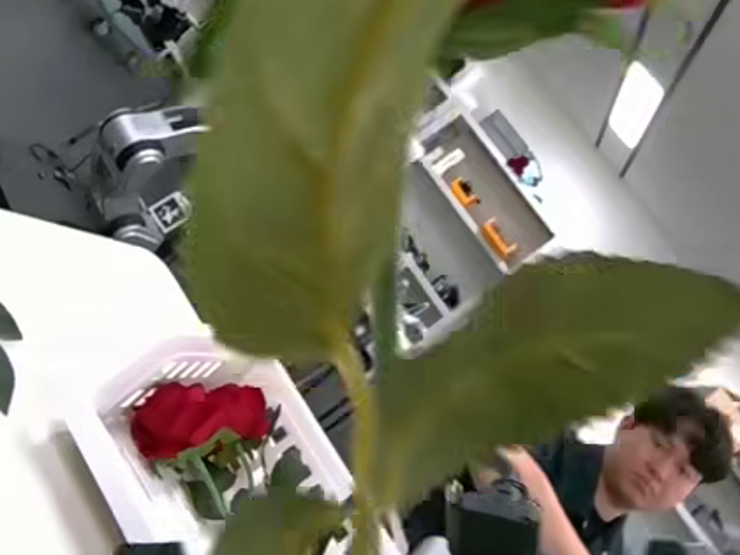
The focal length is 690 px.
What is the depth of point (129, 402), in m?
0.624
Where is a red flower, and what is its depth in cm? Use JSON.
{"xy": [171, 420], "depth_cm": 61.7}
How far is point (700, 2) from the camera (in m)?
3.711
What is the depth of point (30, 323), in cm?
62.1
